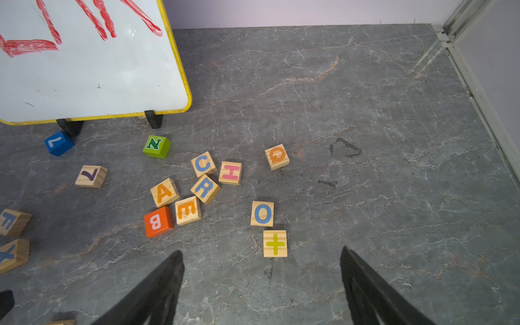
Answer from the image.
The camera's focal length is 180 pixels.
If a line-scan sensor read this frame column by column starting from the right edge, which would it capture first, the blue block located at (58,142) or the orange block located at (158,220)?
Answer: the orange block
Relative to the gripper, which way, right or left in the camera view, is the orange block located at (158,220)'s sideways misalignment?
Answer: left
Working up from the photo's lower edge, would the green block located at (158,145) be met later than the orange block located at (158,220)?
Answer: yes
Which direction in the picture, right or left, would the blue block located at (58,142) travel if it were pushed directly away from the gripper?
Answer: left
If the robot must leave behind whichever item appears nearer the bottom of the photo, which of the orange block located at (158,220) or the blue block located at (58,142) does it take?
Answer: the blue block
